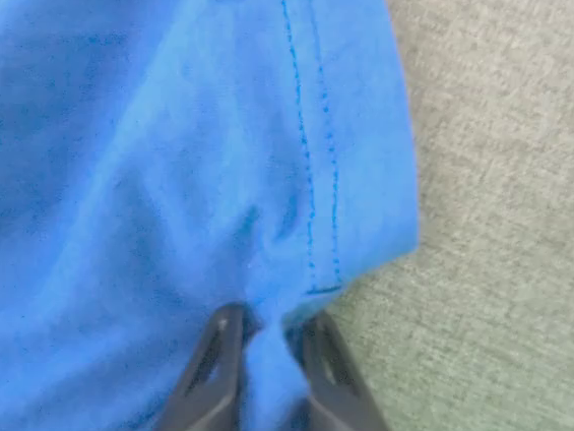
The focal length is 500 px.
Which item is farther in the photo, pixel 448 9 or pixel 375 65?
pixel 448 9

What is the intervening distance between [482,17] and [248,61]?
5.8 cm

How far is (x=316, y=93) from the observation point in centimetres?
9.4

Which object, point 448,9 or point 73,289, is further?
point 448,9

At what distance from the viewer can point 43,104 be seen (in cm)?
9.5

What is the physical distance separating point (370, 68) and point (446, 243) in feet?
0.125

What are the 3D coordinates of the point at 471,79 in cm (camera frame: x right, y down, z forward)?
(4.0, -2.9, 11.3)

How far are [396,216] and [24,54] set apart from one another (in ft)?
0.246

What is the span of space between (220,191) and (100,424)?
1.81 inches

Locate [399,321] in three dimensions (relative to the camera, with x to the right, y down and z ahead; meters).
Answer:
(0.022, 0.021, 0.099)

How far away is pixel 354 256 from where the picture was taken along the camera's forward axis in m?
0.088

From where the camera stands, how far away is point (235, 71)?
95 mm

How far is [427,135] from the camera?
0.357 ft

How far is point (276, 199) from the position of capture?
3.59 inches

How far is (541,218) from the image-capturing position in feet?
0.348

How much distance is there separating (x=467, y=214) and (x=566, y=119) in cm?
3.2

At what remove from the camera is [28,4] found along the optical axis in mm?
95

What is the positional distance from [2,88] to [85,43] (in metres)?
0.018

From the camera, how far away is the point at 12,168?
9.2cm

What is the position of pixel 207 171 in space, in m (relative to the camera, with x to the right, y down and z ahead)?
(-0.015, -0.008, 0.092)
